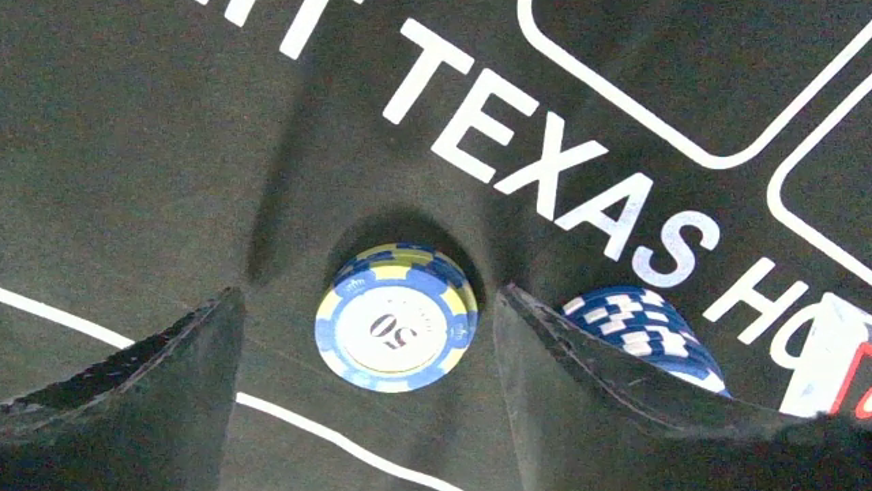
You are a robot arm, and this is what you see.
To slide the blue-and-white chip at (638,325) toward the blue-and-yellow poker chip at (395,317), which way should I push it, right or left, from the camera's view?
left
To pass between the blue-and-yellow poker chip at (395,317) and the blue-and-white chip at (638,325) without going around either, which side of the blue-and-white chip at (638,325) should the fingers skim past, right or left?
left
